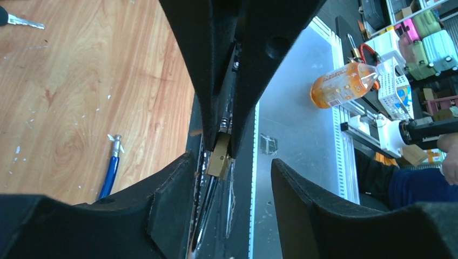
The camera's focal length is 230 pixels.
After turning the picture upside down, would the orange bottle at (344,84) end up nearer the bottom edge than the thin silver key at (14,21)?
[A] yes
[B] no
B

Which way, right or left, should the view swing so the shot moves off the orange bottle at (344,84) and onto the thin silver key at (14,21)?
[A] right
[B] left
B

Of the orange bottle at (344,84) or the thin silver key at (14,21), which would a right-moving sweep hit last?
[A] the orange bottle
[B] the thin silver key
A

